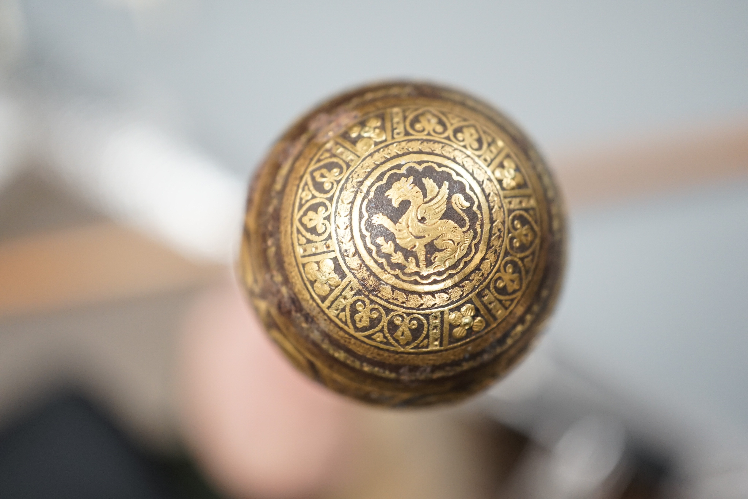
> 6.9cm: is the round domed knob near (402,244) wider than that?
No
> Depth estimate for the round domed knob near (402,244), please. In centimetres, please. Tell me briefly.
The camera sees the round domed knob near (402,244) at a depth of 7.7cm.
